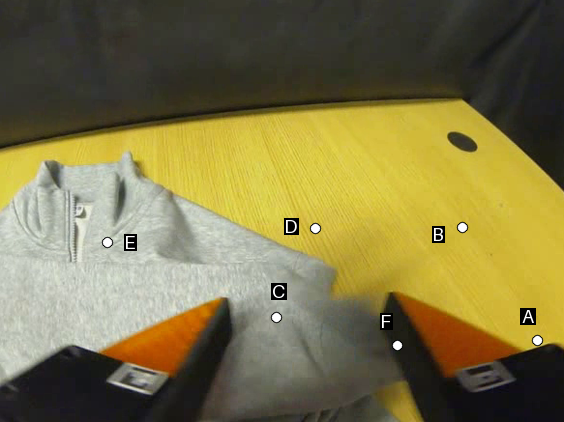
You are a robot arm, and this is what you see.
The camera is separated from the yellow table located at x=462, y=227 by 0.296 metres.
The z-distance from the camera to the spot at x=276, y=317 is 0.212 metres.
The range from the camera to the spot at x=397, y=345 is 0.120 metres.
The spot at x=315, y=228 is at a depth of 0.286 metres.
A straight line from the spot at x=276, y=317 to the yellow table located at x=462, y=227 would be 0.226 metres long.
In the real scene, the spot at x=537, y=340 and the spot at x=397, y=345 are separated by 0.231 metres, point to point.
